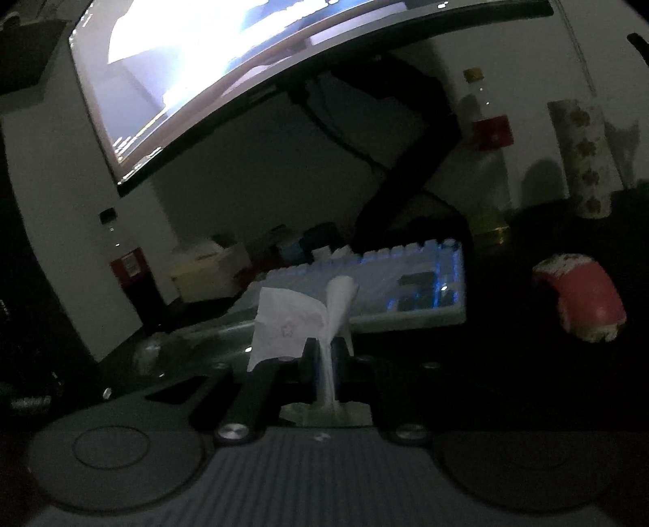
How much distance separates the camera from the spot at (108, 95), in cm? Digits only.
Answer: 31.9
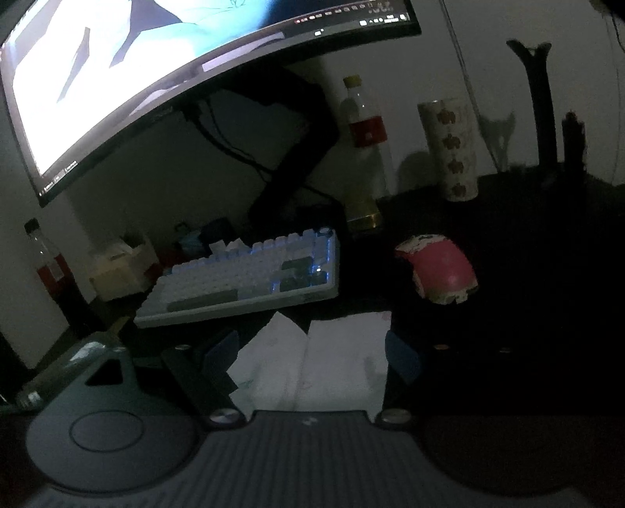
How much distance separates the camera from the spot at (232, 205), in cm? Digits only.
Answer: 60.0
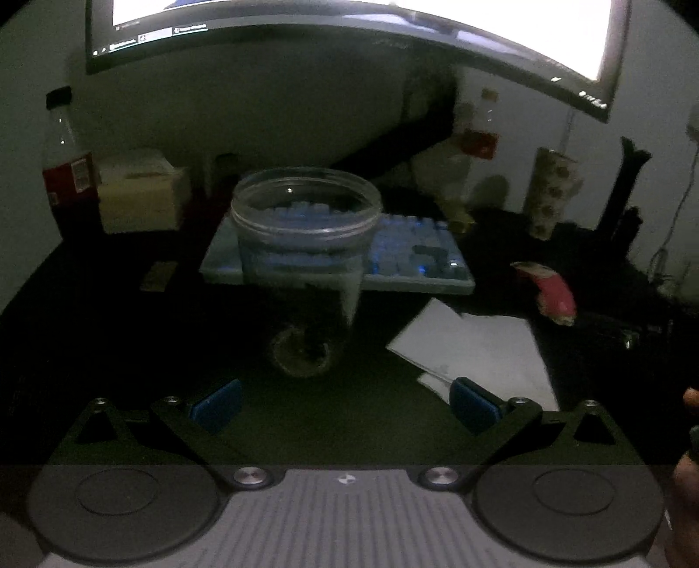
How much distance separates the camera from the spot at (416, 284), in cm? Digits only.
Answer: 32.8
